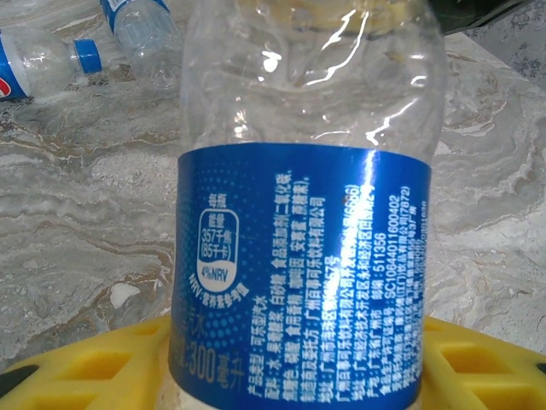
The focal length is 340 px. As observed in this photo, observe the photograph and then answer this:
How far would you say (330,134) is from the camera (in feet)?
0.24

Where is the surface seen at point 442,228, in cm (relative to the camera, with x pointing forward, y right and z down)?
(34.1, 16.9, 2.3)

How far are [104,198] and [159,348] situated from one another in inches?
10.25

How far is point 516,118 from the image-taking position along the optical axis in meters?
0.44

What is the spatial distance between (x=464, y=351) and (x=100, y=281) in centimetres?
26.8

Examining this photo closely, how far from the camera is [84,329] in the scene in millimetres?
249

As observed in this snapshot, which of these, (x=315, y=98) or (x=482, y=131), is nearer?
(x=315, y=98)

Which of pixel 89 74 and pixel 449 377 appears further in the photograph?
pixel 89 74

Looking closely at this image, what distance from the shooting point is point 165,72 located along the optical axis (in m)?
0.36

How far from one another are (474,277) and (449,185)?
10.2cm

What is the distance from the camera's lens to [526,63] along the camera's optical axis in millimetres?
539

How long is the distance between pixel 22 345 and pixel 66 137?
0.18 meters

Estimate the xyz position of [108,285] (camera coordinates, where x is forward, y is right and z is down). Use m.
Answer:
(0.265, -0.134, 0.064)

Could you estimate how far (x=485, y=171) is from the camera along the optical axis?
1.267 ft

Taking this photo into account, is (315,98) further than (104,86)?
No

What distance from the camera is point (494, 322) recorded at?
304mm

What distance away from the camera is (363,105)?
0.08 meters
